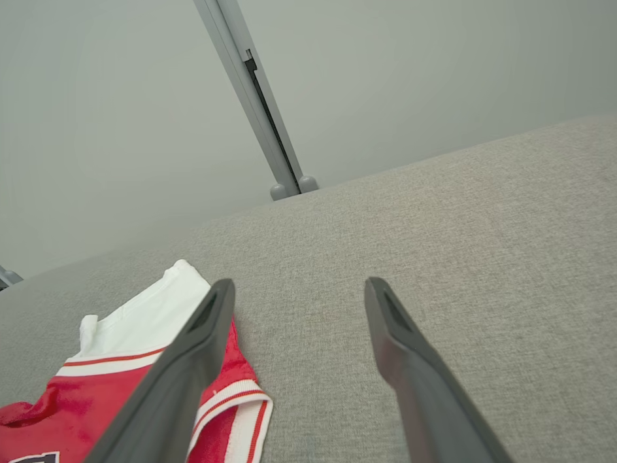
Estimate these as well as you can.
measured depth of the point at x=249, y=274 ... 285 millimeters
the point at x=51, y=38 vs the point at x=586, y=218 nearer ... the point at x=586, y=218
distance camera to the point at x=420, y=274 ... 222 millimeters
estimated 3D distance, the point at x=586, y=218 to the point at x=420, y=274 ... 117 millimeters
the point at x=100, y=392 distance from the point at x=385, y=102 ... 601 millimeters
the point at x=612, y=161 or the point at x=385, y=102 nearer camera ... the point at x=612, y=161
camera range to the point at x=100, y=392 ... 213 millimeters
